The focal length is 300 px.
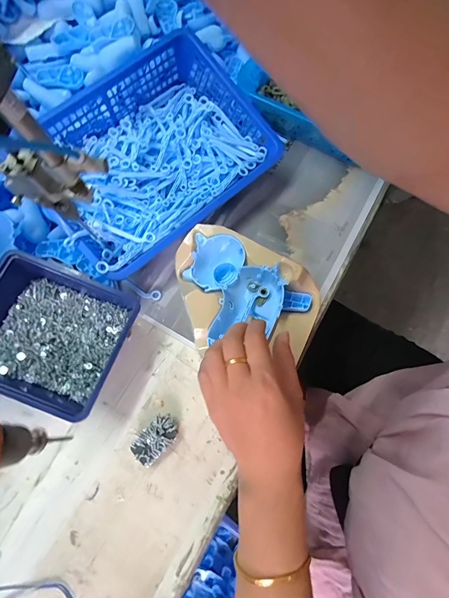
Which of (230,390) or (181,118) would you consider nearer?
(230,390)

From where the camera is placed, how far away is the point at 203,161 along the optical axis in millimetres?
419

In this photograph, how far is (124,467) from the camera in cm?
33.6

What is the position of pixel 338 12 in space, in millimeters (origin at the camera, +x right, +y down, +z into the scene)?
(47, -119, 123)

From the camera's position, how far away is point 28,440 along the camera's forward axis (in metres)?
0.17

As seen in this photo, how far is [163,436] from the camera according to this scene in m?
0.33

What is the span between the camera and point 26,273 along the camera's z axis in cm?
36.6

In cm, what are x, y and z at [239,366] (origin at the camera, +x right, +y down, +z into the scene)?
(1.2, 5.6, 24.6)

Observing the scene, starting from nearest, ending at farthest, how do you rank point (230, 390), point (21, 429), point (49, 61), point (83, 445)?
point (21, 429)
point (230, 390)
point (83, 445)
point (49, 61)

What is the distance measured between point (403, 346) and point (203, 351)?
1.175ft

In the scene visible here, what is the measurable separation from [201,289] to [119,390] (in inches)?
6.36

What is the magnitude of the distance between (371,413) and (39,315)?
42.6cm

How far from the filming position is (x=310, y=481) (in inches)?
15.26

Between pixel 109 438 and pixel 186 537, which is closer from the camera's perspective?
pixel 186 537

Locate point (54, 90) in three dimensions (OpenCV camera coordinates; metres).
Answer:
(-0.262, -0.322, 0.457)

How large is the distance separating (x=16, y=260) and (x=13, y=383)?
0.14 m

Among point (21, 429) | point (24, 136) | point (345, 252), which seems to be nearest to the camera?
point (24, 136)

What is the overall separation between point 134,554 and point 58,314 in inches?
10.80

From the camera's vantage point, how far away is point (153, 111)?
1.370 ft

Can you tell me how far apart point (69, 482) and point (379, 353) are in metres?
0.49

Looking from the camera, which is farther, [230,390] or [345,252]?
[345,252]

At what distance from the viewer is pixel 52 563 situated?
30.7cm

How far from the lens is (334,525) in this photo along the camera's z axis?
13.55 inches
